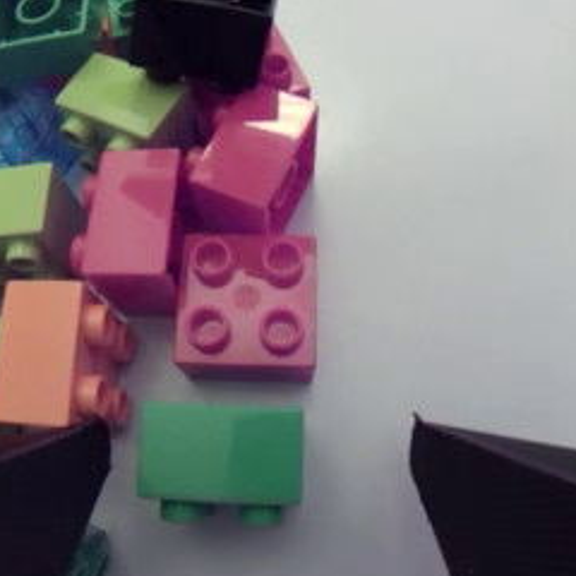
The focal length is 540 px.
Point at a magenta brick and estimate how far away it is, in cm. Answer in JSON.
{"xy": [246, 320], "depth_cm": 12.1}
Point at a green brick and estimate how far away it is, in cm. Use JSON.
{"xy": [219, 452], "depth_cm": 9.9}
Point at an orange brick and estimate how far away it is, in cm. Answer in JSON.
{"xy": [66, 346], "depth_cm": 10.8}
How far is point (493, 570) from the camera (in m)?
0.071
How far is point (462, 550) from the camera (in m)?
0.082
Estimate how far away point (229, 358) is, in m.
0.118
